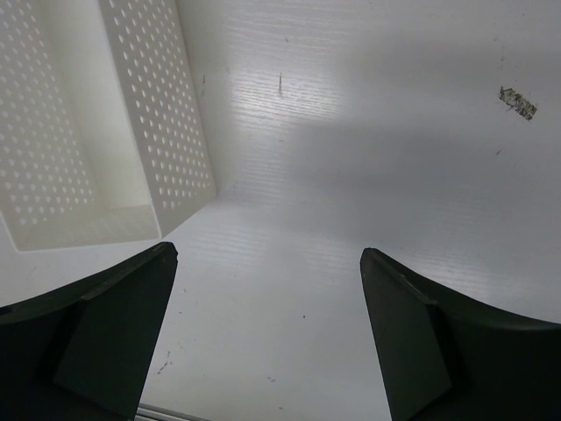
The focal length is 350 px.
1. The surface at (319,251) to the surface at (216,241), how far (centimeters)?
Approximately 9.7 centimeters
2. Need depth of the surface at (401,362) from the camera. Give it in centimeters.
Approximately 9.9 centimeters
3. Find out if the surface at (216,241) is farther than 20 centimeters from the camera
Yes
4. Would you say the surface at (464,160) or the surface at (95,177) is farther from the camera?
The surface at (95,177)
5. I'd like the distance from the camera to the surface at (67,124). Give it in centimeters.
Approximately 29.9 centimeters
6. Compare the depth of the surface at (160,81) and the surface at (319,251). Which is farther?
The surface at (319,251)
